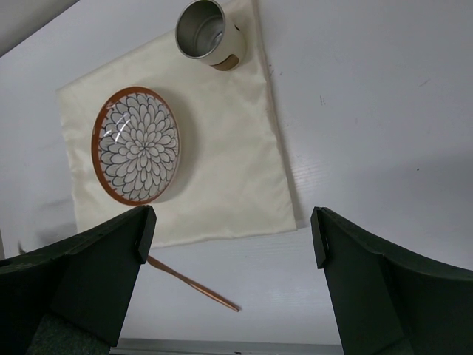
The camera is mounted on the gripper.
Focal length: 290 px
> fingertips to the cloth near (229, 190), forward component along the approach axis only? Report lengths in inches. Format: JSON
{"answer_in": 7.8}
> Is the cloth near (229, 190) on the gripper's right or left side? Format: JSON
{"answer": "left"}
